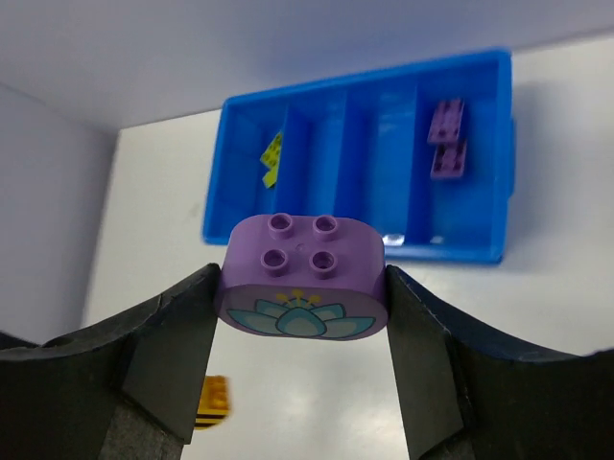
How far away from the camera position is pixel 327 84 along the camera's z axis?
16.84 inches

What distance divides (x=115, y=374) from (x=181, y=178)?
61.2cm

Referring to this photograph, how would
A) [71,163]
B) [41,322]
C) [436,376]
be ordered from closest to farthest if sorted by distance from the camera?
[436,376]
[41,322]
[71,163]

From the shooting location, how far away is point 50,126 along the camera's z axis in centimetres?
69.3

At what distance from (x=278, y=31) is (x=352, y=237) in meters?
0.379

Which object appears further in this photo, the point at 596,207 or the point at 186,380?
the point at 596,207

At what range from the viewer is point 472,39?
0.412m

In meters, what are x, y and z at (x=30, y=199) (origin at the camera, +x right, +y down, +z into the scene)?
(-0.508, -0.050, 0.665)

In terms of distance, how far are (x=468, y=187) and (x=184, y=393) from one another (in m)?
0.377

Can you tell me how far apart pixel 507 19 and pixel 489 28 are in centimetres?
1.8

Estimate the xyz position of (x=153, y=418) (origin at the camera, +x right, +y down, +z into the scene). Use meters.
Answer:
(-0.038, 0.045, 0.088)

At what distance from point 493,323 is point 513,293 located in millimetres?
36

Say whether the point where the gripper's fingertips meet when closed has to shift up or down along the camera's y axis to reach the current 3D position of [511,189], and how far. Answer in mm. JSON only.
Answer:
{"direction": "up", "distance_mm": 52}

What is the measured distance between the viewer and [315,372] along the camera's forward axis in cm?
45.9

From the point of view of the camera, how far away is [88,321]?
2.275ft

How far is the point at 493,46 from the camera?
418mm

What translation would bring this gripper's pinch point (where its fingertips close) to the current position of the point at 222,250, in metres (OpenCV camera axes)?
(-0.134, 0.016, 0.418)

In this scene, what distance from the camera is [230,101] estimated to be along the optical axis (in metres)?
0.499

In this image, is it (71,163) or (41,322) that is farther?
(71,163)

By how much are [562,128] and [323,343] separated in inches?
13.88

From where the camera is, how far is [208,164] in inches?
24.36

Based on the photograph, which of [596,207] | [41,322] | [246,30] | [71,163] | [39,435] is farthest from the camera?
[71,163]

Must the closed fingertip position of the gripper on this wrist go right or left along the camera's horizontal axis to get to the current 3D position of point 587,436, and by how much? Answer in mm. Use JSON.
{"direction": "right", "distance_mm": 36}

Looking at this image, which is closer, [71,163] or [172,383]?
[172,383]

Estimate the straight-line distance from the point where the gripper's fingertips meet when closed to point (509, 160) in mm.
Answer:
257

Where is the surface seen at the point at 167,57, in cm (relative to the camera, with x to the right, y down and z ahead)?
(-19.8, -22.9, 50.2)

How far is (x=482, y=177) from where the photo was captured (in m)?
0.406
